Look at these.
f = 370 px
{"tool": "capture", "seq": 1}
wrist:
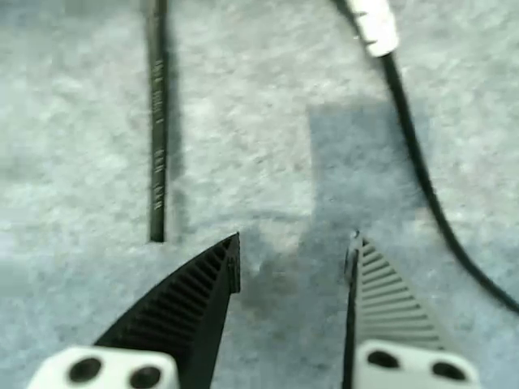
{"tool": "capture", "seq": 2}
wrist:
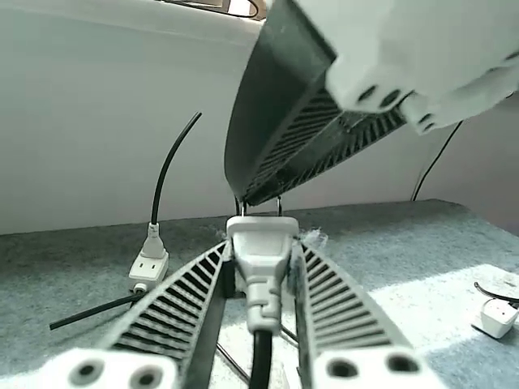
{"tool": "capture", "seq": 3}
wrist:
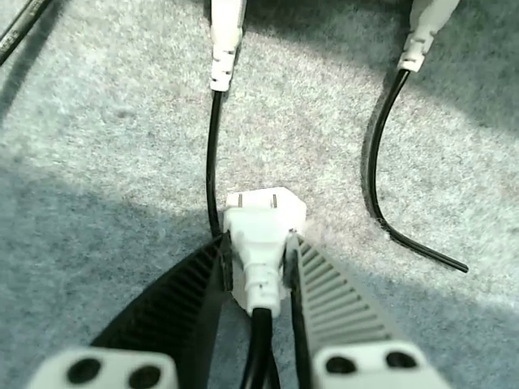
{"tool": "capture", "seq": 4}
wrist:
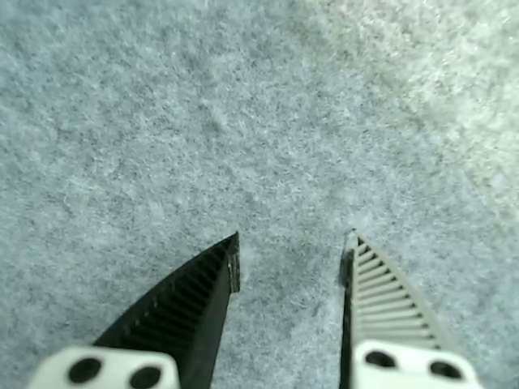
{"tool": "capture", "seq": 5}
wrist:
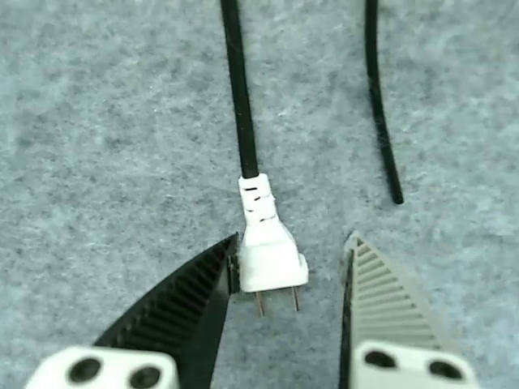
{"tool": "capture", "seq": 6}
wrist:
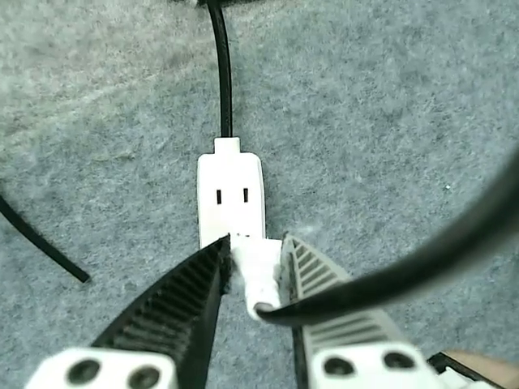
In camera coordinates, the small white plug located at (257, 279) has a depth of 118mm.
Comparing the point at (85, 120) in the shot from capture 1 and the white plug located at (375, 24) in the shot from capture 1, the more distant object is the point at (85, 120) in the shot from capture 1.
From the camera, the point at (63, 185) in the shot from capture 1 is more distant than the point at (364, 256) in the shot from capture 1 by 21mm.
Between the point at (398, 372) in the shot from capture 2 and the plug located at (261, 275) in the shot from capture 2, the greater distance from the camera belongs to the plug located at (261, 275) in the shot from capture 2.
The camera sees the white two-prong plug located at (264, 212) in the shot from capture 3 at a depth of 138mm.
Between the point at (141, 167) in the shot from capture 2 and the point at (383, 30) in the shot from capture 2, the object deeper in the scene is the point at (141, 167) in the shot from capture 2.
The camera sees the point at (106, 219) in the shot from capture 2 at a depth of 456mm.
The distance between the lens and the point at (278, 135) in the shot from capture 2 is 109mm.
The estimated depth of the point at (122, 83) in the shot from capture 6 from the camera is 172mm.
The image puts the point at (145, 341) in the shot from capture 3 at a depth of 82mm.
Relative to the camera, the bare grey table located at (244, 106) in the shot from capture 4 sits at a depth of 130mm.
